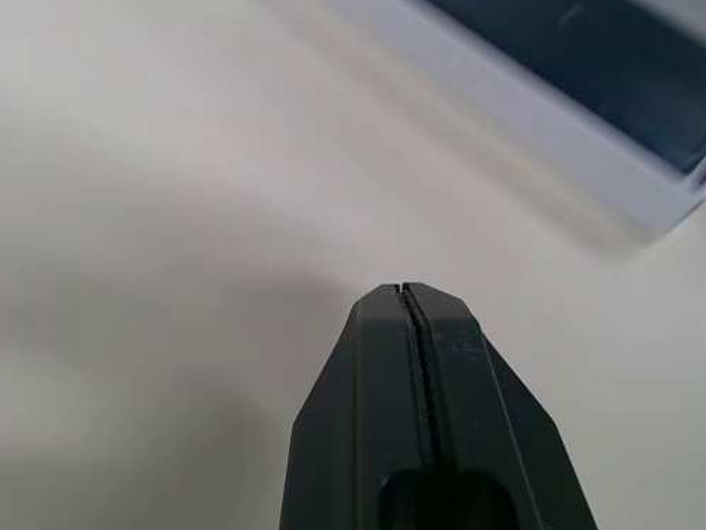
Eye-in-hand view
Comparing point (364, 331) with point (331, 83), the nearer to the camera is point (364, 331).
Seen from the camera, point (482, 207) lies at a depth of 15.6 centimeters.
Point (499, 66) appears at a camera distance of 16.7 centimeters.
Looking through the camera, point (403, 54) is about 18.0 centimeters away.
